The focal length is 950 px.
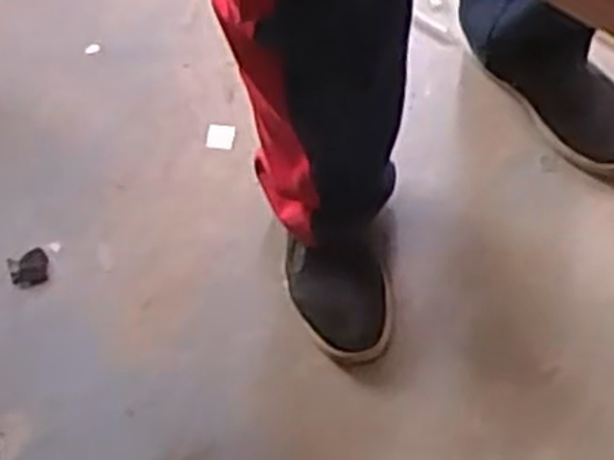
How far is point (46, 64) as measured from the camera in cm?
119.7

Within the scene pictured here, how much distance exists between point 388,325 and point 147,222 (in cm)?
29.8

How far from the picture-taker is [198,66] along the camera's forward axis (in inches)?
47.11

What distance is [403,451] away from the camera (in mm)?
965

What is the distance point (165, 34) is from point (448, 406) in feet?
1.956

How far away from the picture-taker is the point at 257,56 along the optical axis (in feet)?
2.376

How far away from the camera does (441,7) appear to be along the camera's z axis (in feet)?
3.928

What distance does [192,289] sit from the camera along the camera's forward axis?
3.466 ft

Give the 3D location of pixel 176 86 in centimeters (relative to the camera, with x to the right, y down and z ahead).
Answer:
(-16.0, -17.6, 118.3)

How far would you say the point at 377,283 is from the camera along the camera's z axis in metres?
1.022

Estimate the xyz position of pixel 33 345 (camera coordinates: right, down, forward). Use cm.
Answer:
(-29.9, 12.6, 105.9)

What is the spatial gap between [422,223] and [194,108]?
0.313 metres

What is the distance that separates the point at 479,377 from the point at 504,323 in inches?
2.77

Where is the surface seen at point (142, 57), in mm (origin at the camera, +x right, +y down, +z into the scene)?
(-205, -215, 1208)

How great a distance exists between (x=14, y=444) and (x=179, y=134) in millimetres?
397

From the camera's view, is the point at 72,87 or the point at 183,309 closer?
the point at 183,309

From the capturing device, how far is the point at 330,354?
999 mm

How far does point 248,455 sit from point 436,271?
29.0 centimetres

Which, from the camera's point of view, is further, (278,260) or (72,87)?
(72,87)

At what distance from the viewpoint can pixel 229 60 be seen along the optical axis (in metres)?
1.196
